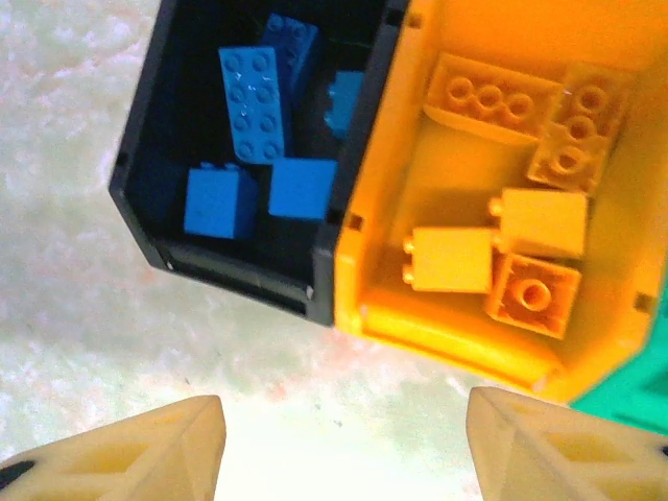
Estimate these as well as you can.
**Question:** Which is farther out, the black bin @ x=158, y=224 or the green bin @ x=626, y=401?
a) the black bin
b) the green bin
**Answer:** a

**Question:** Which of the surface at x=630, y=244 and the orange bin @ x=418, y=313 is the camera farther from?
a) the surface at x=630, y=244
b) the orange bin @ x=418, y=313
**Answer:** b

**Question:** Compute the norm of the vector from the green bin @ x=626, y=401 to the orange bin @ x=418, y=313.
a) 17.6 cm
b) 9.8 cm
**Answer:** b

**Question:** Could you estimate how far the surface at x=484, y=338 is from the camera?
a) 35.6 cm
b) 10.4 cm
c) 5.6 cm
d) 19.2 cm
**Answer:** d

